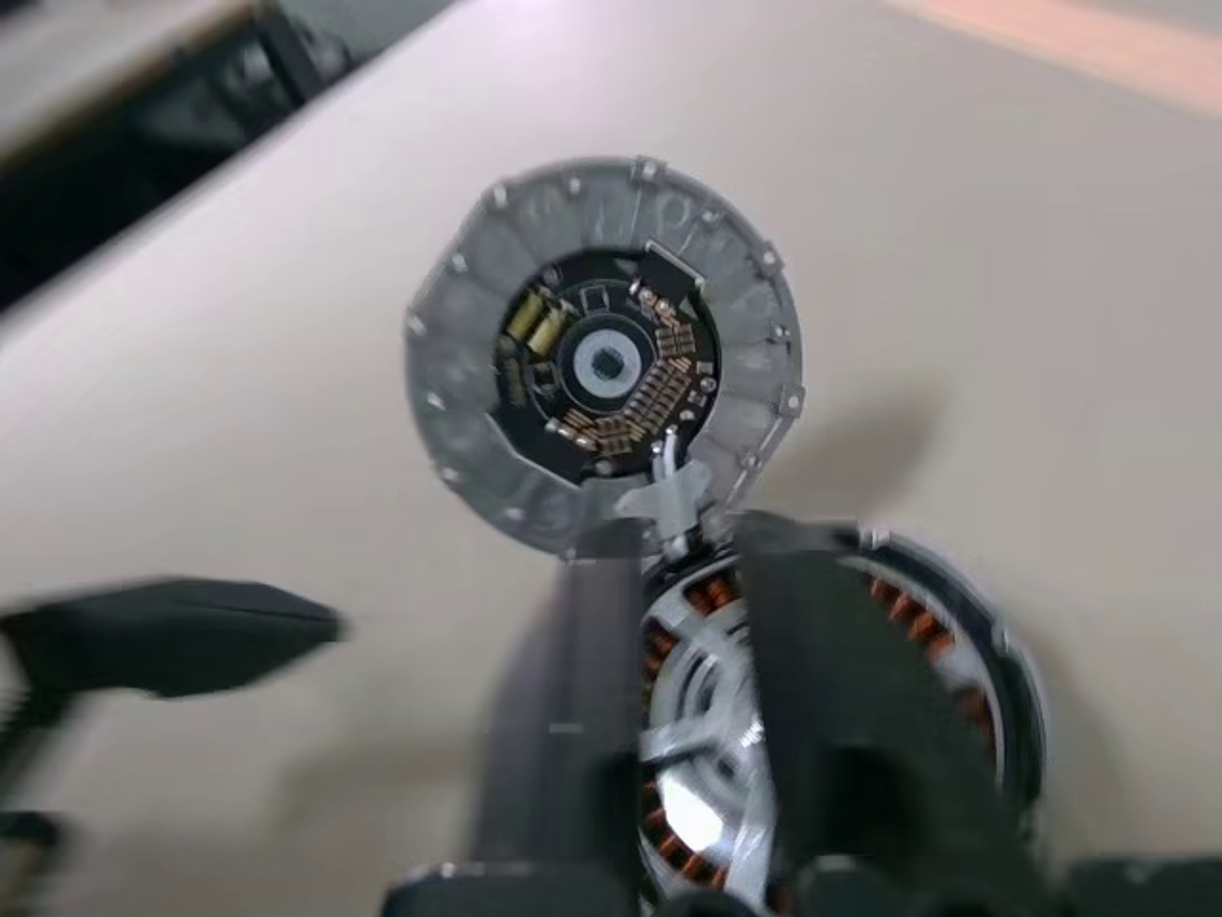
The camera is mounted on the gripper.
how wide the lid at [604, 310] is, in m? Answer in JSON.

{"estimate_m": 0.076}

